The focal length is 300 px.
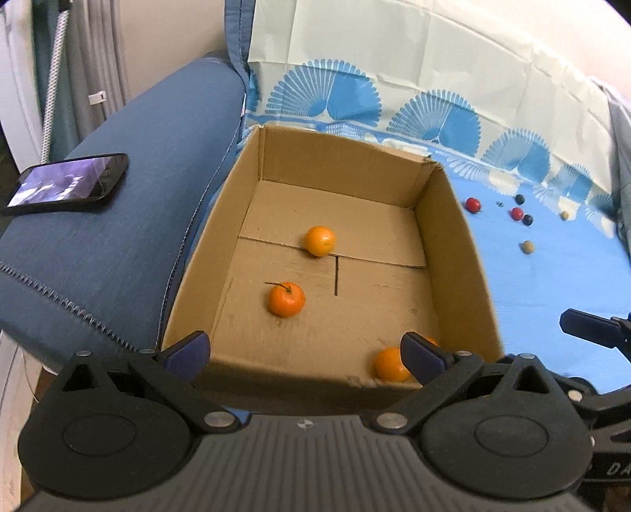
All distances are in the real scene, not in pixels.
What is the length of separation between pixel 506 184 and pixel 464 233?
0.51 meters

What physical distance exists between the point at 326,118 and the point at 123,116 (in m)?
0.47

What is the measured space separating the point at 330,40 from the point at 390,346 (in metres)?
0.63

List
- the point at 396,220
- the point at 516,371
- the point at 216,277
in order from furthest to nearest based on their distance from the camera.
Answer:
1. the point at 396,220
2. the point at 216,277
3. the point at 516,371

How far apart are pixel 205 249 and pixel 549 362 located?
1.724 ft

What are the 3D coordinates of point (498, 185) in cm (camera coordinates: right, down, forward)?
(50.0, -20.4, 62.9)

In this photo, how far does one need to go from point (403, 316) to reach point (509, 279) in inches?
10.67

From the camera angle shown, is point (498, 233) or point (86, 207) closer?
point (86, 207)

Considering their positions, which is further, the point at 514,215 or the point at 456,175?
the point at 456,175

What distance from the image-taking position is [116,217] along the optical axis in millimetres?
229

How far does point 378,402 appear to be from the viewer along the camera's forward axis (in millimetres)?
213

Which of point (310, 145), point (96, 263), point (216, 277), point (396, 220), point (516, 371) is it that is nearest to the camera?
point (516, 371)

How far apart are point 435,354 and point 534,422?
0.06 m

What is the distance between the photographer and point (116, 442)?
43mm

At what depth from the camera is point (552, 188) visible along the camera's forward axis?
68.8cm

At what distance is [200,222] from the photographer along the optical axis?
405 millimetres

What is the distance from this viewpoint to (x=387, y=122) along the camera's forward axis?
2.086 feet

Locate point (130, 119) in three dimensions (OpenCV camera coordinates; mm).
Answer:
(-249, -202, 322)

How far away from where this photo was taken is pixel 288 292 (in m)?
0.31

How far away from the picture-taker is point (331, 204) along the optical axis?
0.45m

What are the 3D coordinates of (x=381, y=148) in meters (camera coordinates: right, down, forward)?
(0.108, -0.168, 0.399)

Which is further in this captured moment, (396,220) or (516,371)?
(396,220)

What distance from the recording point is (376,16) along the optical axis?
0.47 m
